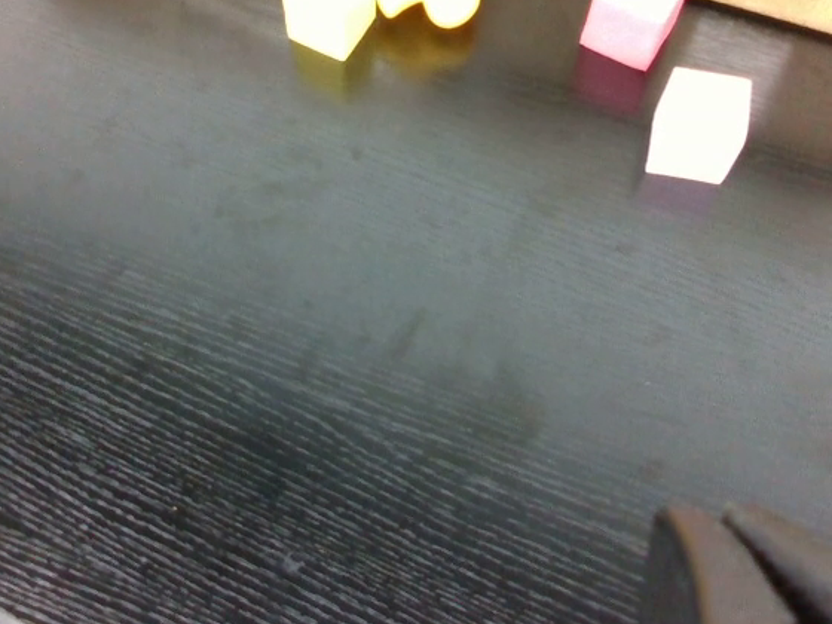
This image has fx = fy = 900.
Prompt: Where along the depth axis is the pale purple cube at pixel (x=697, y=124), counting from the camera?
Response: Around 42.7 centimeters

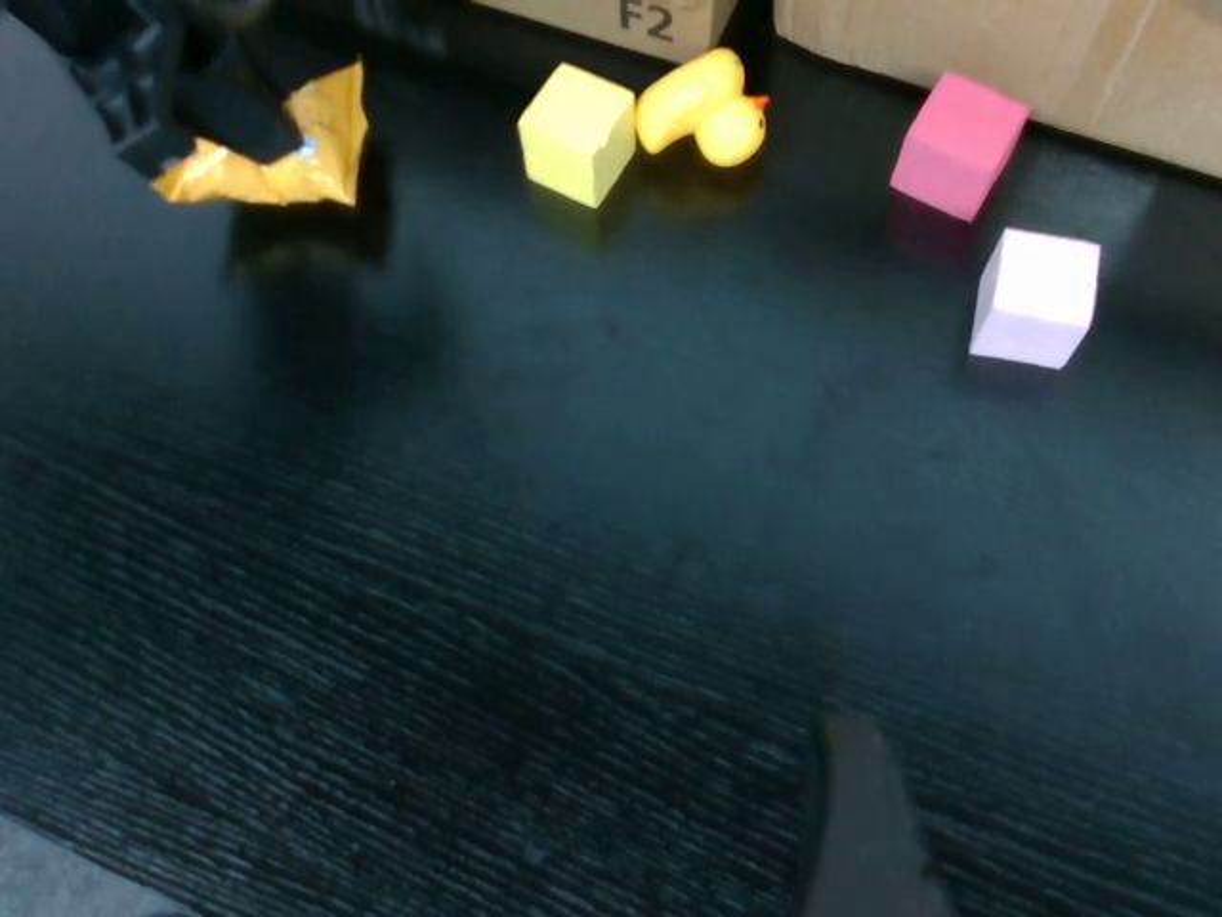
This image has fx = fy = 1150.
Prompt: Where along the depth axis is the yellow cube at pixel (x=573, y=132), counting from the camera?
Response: Around 48.6 centimeters

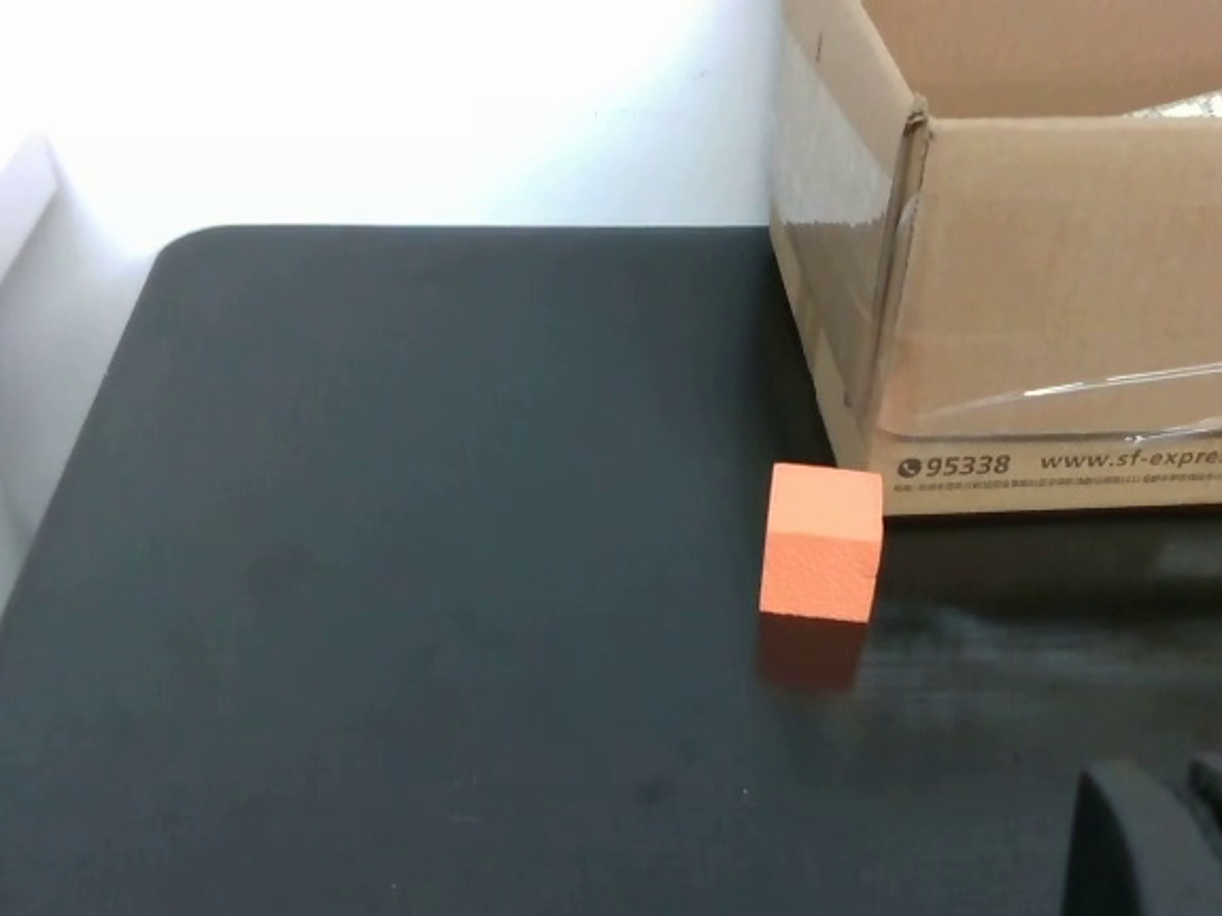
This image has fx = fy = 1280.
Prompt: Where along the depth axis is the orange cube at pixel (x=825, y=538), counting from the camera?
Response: Around 40.9 centimeters

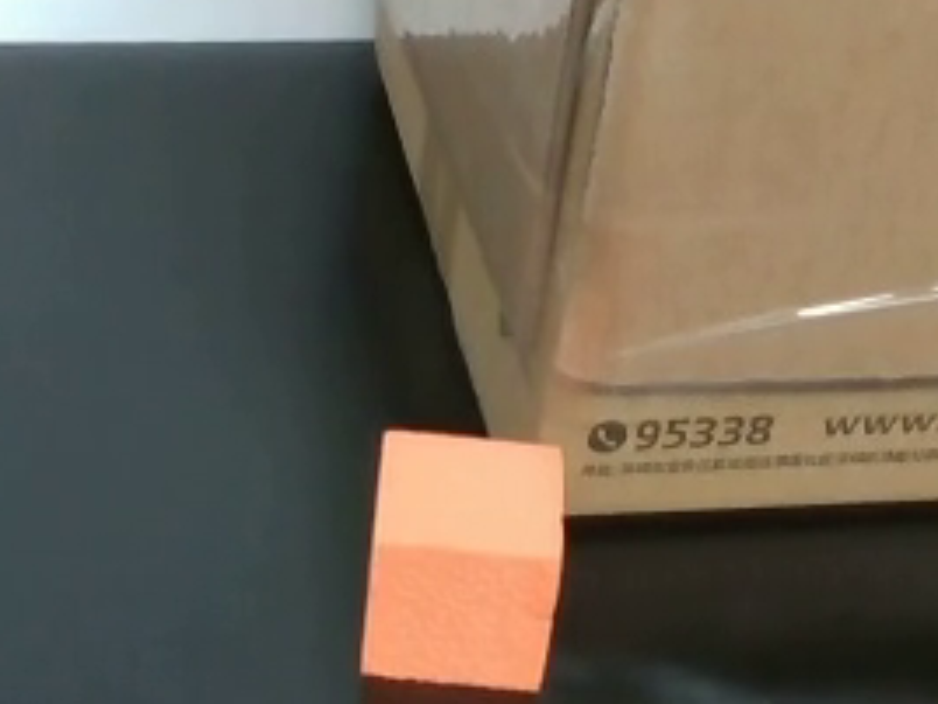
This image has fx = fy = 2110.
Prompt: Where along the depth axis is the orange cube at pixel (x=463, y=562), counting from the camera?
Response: Around 41.0 centimeters

